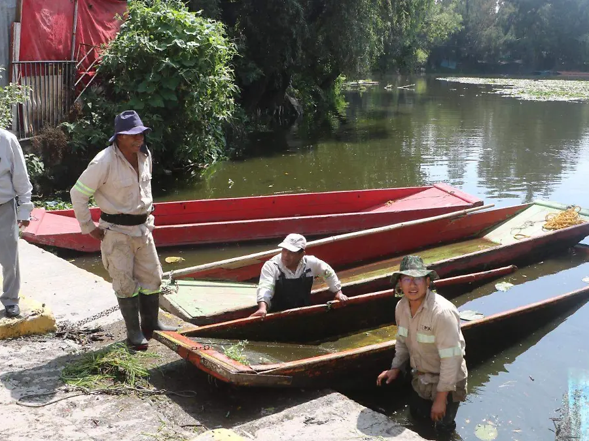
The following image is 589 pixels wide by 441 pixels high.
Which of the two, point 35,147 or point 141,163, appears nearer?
point 141,163

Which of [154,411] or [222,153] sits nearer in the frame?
[154,411]

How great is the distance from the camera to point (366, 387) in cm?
509

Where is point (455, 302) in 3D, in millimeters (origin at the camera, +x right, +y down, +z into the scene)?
(2036, 1042, 7768)

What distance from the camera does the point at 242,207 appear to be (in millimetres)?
10117

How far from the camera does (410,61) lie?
37.3m

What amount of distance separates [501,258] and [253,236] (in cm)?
367

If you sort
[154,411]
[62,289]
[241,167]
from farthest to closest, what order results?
[241,167] → [62,289] → [154,411]

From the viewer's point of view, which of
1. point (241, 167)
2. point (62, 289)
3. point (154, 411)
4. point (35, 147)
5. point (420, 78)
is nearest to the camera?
point (154, 411)

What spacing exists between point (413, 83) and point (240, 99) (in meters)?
34.7

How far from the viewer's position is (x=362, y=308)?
6.19 metres

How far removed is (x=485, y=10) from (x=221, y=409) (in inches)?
3150

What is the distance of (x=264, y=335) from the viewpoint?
5.35 meters

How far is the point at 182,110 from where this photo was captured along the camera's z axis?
41.4 ft

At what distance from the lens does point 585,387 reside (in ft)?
19.0

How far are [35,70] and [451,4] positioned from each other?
75.2m

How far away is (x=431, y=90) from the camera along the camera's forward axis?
4467cm

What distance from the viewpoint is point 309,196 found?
34.1ft

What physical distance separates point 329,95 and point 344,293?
1107 inches

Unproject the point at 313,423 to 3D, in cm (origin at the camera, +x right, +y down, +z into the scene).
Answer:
(13, 135, 404)

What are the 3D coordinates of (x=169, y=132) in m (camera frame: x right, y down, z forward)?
(-2.65, -1.86, 12.77)

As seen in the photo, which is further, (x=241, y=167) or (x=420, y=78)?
(x=420, y=78)

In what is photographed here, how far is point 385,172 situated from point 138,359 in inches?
480
